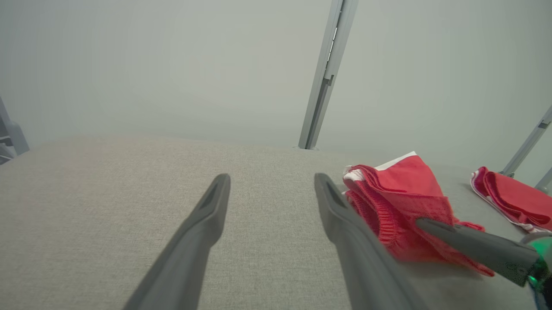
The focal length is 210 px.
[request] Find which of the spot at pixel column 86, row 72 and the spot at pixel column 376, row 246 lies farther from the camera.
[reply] The spot at pixel column 86, row 72
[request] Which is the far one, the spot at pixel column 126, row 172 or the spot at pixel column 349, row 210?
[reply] The spot at pixel column 126, row 172
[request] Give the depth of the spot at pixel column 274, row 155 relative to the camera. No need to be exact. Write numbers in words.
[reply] Forty-two centimetres
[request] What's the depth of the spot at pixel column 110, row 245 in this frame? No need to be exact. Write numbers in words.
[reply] Twenty centimetres
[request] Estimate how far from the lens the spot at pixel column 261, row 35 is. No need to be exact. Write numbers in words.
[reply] Fifty-nine centimetres
